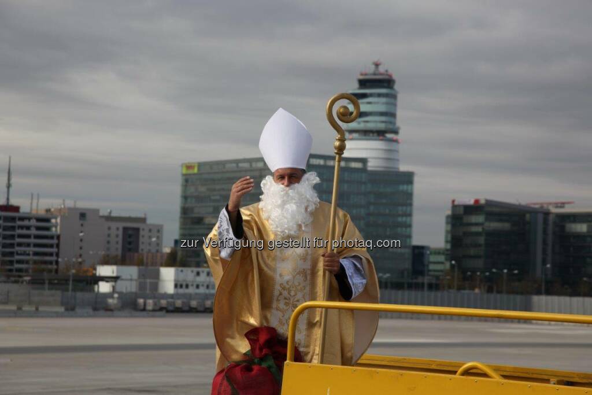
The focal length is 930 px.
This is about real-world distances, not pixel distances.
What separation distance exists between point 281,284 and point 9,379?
10563mm

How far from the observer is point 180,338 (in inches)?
1122

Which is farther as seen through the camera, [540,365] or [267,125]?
[540,365]

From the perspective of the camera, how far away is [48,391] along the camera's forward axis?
13023 millimetres

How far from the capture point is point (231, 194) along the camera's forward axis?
203 inches

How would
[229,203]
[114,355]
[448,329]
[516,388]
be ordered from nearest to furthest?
[516,388] → [229,203] → [114,355] → [448,329]

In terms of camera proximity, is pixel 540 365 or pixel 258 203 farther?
pixel 540 365

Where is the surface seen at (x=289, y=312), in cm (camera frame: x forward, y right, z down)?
(535, -4, 66)

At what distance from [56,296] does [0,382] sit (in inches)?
1477

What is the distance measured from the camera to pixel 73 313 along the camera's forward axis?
4400cm

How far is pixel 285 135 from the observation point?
554 cm

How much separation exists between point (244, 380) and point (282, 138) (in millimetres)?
1445

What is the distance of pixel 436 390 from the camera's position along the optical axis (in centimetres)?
438

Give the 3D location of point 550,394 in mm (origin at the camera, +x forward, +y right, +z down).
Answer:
(4113, 1132, 874)

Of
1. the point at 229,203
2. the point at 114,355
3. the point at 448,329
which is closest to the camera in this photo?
the point at 229,203

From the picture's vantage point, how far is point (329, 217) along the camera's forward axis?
5570mm

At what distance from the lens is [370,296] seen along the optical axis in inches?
215

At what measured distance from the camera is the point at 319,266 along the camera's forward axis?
5441mm

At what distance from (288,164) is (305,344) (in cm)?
106

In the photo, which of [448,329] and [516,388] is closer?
[516,388]

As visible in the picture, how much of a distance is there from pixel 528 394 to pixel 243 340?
1739mm

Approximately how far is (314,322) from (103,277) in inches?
2679

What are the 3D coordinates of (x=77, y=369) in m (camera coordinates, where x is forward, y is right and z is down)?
(16.67, -3.93, 3.09)
